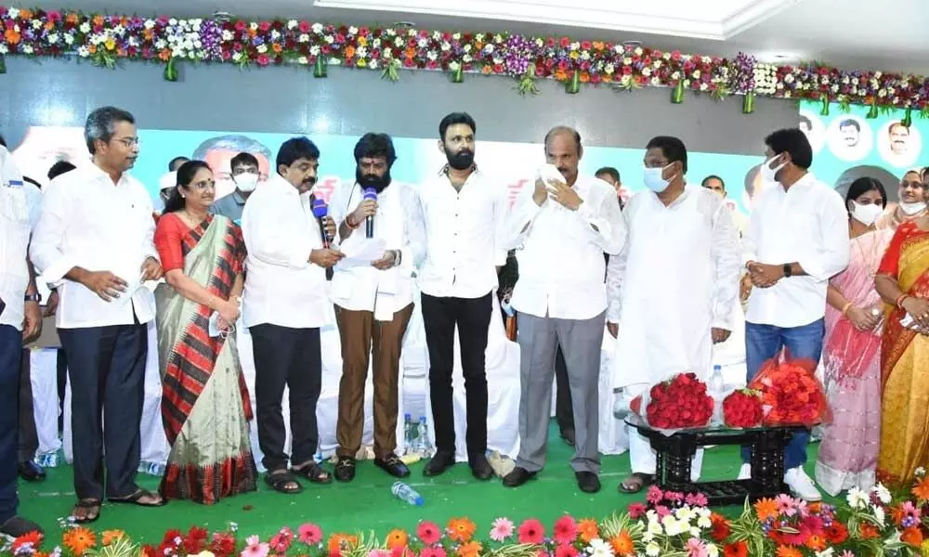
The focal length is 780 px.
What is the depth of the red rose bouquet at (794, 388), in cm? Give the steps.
Edge pixels: (748, 386), (823, 387)
Real span ≈ 32.4 cm
Span in the image = √((823 - 748)² + (387 - 386)²) = 75 px
Depth = focal length × real span / span in the image = 780 × 32.4 / 75 = 337.0 cm
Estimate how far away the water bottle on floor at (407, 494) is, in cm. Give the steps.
Edge pixels: (392, 485), (423, 503)
Real span ≈ 17.0 cm
Span in the image = √((423 - 392)² + (503 - 485)²) = 36 px
Depth = focal length × real span / span in the image = 780 × 17.0 / 36 = 368.3 cm
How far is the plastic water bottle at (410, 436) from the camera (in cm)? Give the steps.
Edge pixels: (409, 412), (409, 454)
Real span ≈ 23.8 cm
Span in the image = 454 - 412 = 42 px
Depth = focal length × real span / span in the image = 780 × 23.8 / 42 = 442.0 cm
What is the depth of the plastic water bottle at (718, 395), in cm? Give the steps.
Edge pixels: (716, 364), (718, 426)
Real span ≈ 28.7 cm
Span in the image = √((718 - 716)² + (426 - 364)²) = 62 px
Depth = focal length × real span / span in the image = 780 × 28.7 / 62 = 361.1 cm
